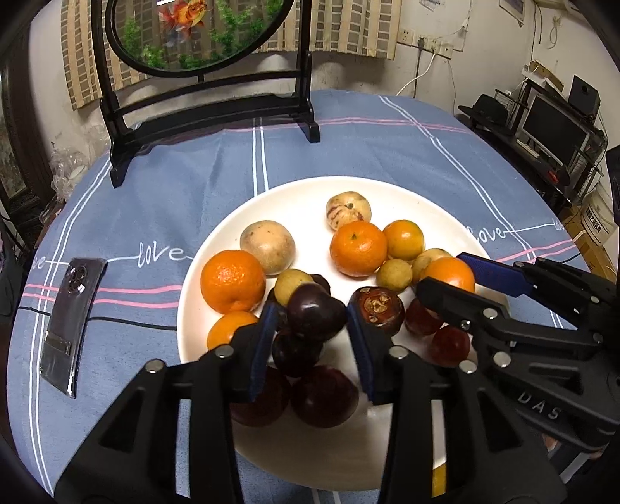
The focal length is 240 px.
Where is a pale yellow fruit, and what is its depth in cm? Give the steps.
Location: (347, 207)
Endpoints: (326, 215), (369, 203)
Apparent span = √((369 − 326)² + (215 − 203)²) = 45 px
True span ≈ 4.0 cm
Depth = focal length × true span ÷ apparent span = 240 × 4.0 ÷ 45 = 21.3 cm
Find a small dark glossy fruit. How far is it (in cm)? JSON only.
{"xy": [324, 397], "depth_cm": 10.5}
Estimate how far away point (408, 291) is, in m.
0.18
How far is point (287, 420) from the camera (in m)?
0.12
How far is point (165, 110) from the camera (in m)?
0.79
